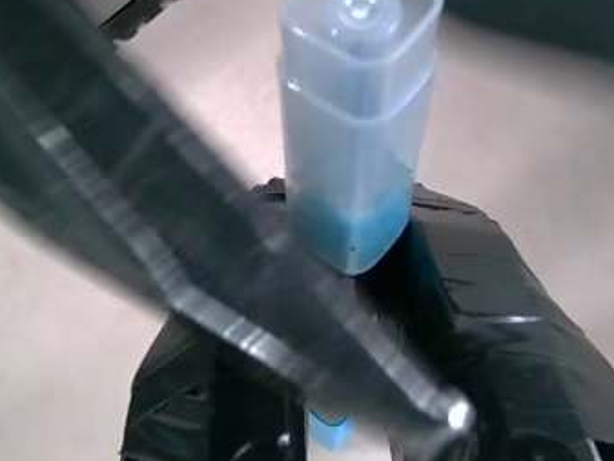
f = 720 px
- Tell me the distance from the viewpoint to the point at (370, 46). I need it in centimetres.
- Approximately 6.1 cm
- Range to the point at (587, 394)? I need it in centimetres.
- Approximately 6.4 cm
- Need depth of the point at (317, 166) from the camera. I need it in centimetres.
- Approximately 6.7 cm
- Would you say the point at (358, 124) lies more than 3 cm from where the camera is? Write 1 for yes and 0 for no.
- 1
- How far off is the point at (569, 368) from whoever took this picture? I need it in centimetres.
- Approximately 6.5 cm
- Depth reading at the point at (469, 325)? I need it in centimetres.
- Approximately 6.5 cm
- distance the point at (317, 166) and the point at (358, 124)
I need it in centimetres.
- Approximately 0.6 cm
